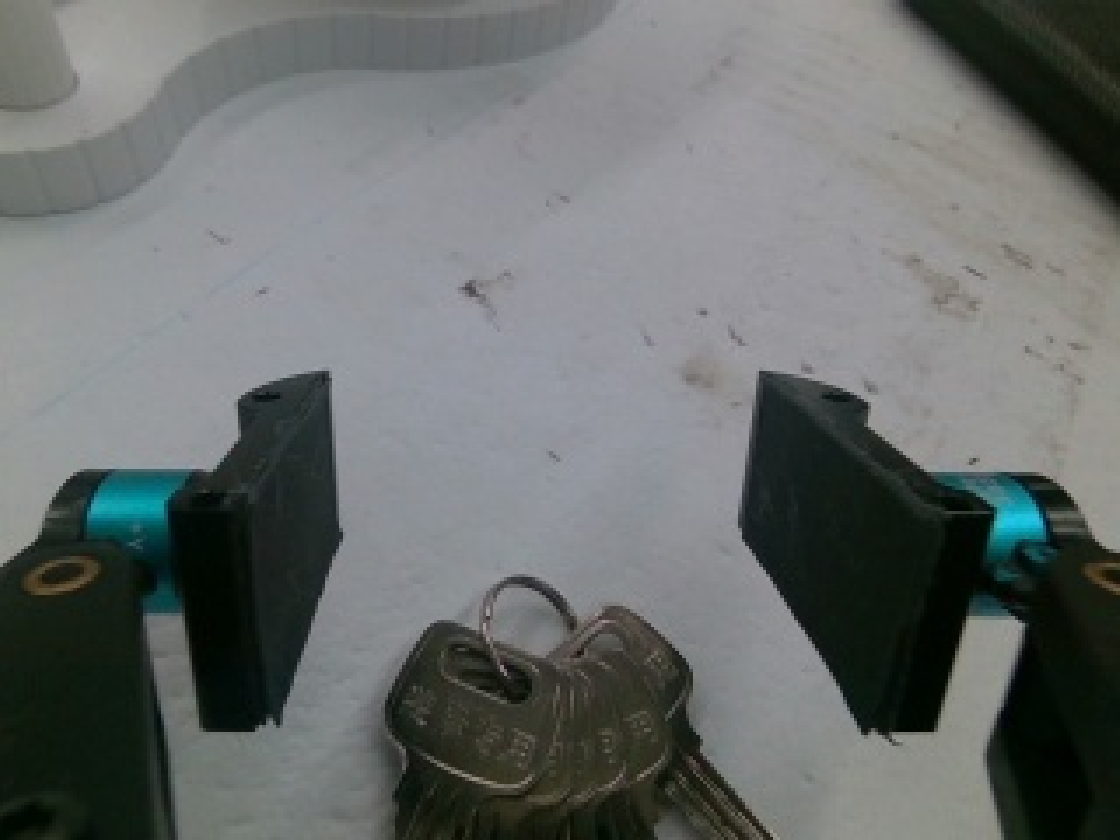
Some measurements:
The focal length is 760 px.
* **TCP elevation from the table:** 0.9 inches
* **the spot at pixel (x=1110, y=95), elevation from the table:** 0.7 inches
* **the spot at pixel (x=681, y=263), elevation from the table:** 0.0 inches
